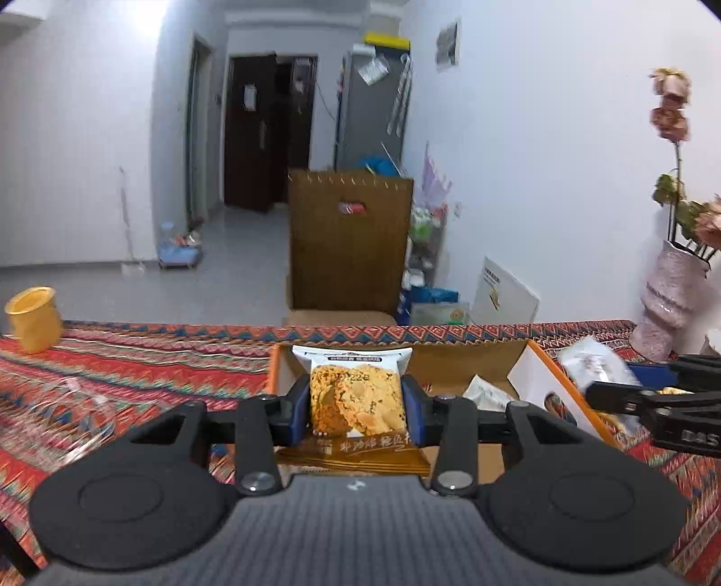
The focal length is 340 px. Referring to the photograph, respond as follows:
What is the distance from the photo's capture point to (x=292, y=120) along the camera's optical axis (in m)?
3.910

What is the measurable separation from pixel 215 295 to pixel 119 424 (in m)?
1.952

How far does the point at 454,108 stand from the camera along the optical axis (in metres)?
1.693

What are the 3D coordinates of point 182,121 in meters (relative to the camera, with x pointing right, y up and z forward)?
(-1.620, 1.653, 2.487)

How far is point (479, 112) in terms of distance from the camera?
4.689 ft

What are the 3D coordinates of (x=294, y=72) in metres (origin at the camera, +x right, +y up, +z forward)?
(-0.817, 2.950, 3.594)

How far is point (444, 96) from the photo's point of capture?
1.797m

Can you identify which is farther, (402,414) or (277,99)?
(277,99)

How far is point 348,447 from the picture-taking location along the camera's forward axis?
0.381 feet

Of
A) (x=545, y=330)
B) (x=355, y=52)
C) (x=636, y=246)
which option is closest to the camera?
(x=545, y=330)

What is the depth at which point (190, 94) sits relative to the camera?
262.3 centimetres

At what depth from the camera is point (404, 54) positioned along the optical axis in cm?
231.6

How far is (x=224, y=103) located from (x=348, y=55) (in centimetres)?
215.5

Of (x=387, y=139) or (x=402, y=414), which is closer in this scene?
(x=402, y=414)

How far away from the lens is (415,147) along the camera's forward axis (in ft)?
7.793

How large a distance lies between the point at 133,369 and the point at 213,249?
8.804ft

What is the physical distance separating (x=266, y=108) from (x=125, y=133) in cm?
216.1

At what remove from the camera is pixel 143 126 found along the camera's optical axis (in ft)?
6.016

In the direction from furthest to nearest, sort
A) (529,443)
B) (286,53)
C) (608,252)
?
(286,53) > (608,252) > (529,443)

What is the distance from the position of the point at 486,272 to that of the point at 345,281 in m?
0.719

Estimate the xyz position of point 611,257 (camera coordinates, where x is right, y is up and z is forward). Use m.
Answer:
(0.720, 0.123, 0.754)

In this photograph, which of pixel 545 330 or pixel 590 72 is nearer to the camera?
pixel 545 330

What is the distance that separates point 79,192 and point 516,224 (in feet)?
9.862
